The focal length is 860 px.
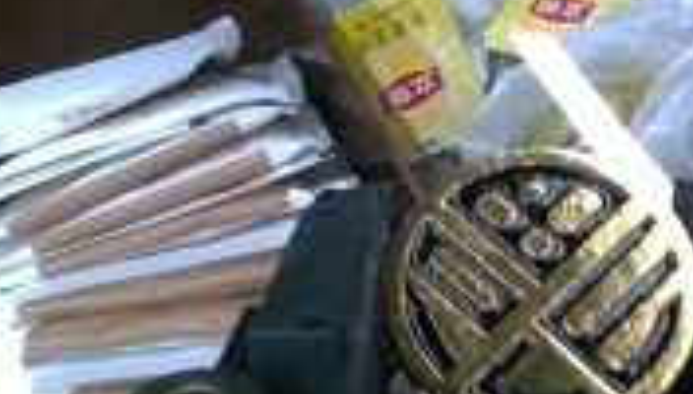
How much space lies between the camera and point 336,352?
72mm

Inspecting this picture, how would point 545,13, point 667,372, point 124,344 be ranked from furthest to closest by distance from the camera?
point 545,13, point 124,344, point 667,372

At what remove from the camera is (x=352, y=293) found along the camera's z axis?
79 millimetres

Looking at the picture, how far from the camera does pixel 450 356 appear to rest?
0.281 ft

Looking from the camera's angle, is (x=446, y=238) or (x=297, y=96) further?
(x=297, y=96)

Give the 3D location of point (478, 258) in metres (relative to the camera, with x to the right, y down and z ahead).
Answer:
(0.014, 0.006, 0.088)

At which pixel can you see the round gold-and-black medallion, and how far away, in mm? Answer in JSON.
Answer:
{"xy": [545, 301], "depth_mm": 84}

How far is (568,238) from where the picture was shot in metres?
0.087

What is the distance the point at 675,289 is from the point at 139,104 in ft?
0.392

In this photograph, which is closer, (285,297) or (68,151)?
(285,297)

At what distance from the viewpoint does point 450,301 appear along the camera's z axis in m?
0.086

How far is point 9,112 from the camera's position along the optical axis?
17.1cm

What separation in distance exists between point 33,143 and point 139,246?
0.129ft

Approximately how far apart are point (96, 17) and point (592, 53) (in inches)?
4.27

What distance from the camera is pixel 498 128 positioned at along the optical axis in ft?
0.452

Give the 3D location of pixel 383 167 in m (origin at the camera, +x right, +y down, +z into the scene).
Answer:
(0.007, -0.005, 0.145)

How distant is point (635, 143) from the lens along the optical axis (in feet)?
0.453
